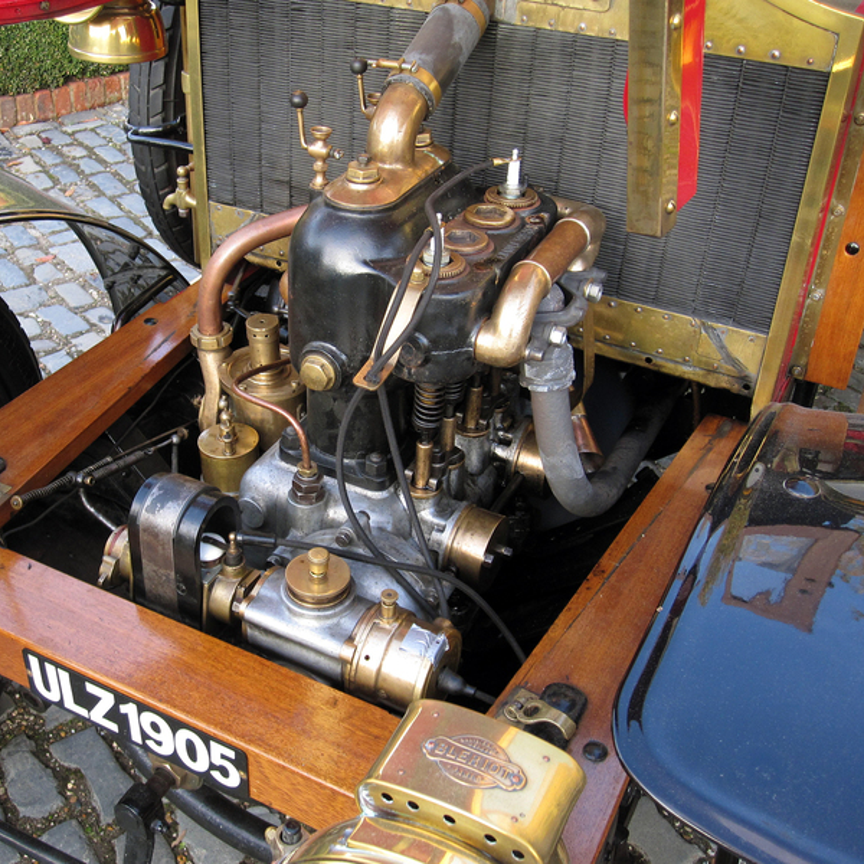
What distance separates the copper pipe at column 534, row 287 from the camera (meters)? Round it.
About 1.7 m
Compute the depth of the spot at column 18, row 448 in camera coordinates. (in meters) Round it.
About 2.1 m
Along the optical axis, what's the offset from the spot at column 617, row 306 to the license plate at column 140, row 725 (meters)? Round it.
About -0.4 m
